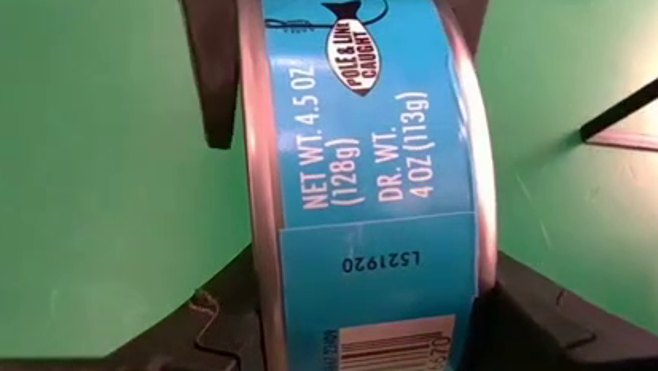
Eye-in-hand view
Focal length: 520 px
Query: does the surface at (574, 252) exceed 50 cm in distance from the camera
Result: No
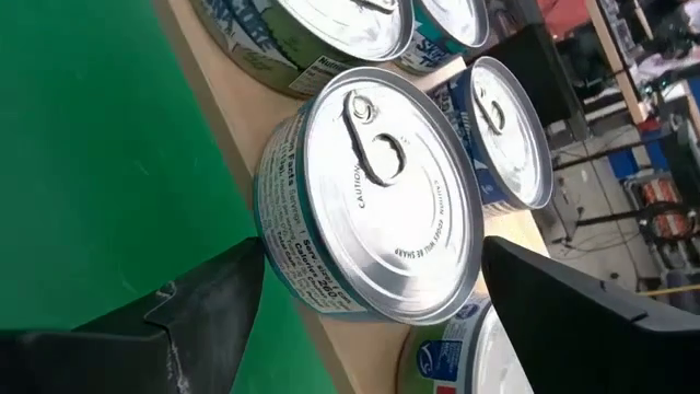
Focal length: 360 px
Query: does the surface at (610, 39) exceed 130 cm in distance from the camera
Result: Yes
